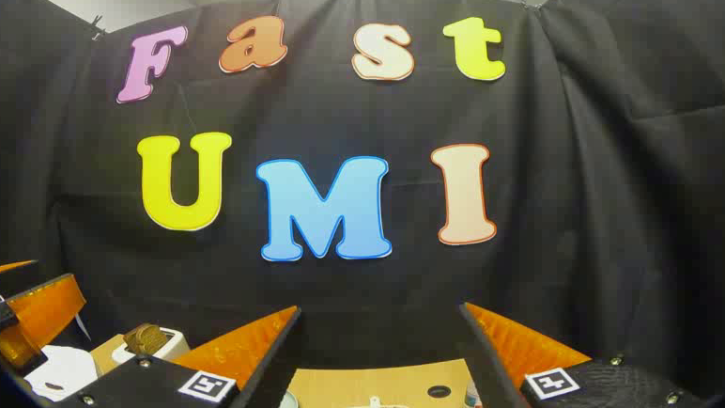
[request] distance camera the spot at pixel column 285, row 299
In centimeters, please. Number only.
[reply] 75.6
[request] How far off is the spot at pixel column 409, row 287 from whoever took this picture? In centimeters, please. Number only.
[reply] 76.6
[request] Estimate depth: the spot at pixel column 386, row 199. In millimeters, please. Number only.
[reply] 777
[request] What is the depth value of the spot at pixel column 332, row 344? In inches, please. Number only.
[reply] 29.8
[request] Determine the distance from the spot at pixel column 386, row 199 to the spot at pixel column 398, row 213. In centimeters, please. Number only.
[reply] 5.2
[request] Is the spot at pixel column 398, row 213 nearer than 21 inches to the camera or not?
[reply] no
